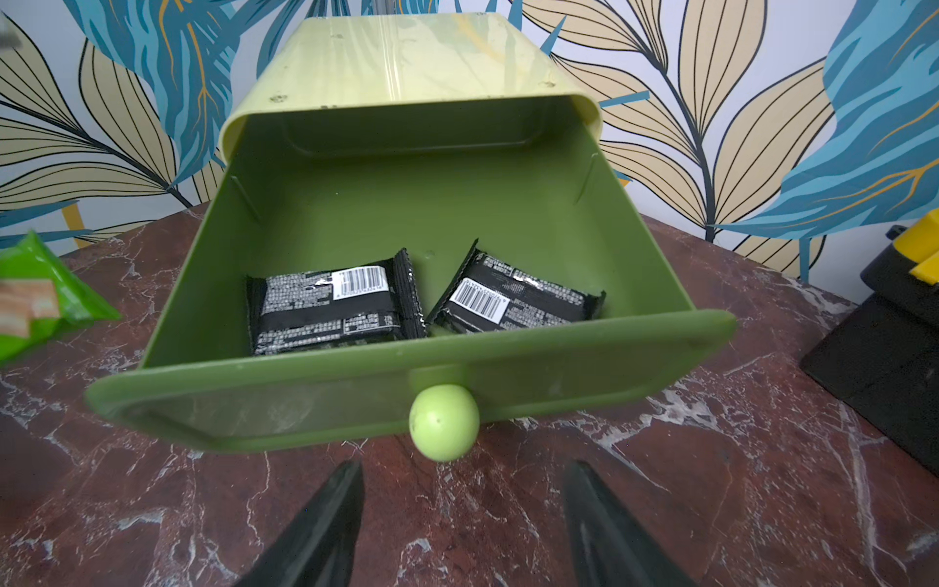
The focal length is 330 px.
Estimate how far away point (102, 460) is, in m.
0.262
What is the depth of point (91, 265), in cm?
42.1
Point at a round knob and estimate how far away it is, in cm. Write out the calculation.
Position in the image: (445, 412)
Opposite edges: (409, 423), (479, 423)
Size in the image = 479 - 409 = 70 px
Actual size: about 2.2 cm
Distance = focal length * actual size / size in the image = 330 * 2.2 / 70 = 10.4 cm
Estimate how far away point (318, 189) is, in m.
0.226
